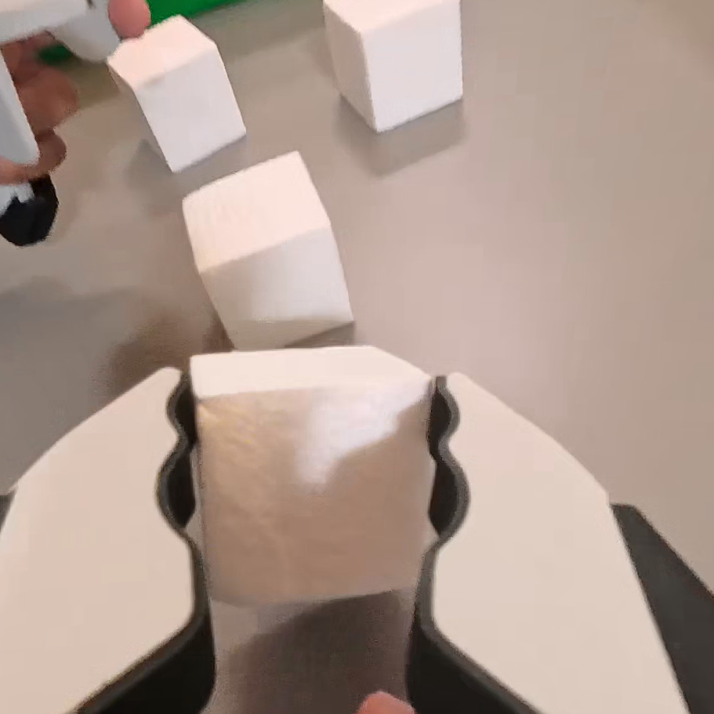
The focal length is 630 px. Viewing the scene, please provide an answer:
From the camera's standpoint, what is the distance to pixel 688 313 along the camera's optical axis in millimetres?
232

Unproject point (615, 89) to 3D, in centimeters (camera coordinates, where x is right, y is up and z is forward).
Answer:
(12.1, 12.4, 32.2)

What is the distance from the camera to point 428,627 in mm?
72

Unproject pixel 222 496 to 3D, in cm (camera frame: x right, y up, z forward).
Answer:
(-2.7, -2.9, 12.4)

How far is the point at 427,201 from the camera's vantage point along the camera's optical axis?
295 millimetres

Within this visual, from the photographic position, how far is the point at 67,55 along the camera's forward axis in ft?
1.517

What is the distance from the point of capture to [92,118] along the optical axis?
402 millimetres

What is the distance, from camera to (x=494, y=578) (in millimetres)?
79

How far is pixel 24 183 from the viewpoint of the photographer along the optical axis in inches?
10.63

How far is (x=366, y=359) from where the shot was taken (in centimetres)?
14.0

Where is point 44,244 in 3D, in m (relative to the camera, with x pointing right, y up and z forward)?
(-0.165, 0.057, 0.328)

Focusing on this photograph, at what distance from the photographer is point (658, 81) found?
32.0cm
